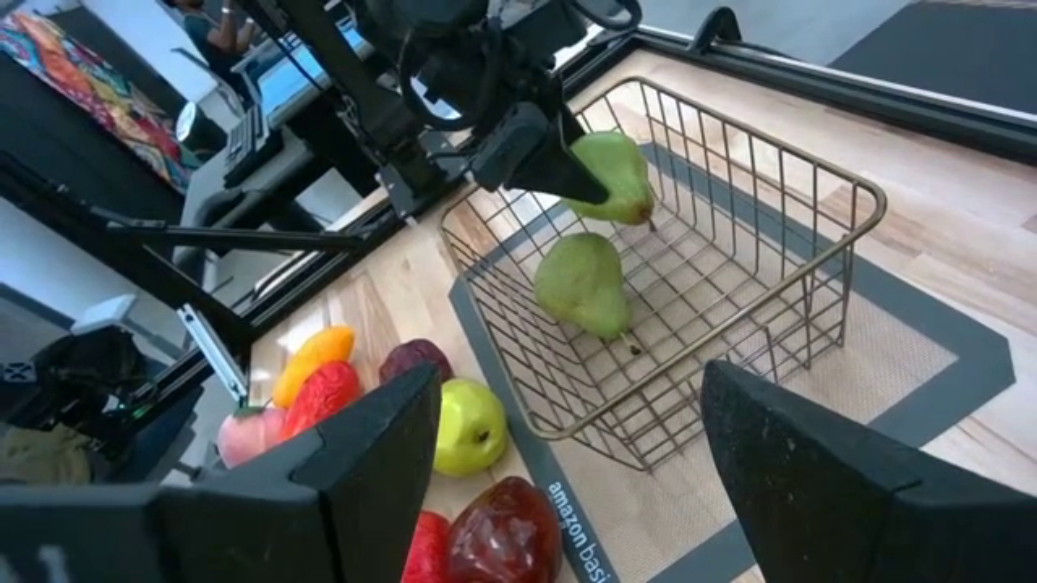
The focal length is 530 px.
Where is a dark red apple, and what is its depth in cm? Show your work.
Location: (506, 531)
Opposite edges: (451, 529), (559, 529)
Size in the image = 559 − 451 = 108 px
Real size ≈ 6.9 cm
Distance from the camera = focal length × real size ÷ size in the image = 530 × 6.9 ÷ 108 = 33.9 cm
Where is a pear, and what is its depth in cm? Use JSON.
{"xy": [606, 151], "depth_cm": 39.7}
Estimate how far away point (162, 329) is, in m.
1.681
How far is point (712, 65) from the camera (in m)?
0.629
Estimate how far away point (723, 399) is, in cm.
9.7
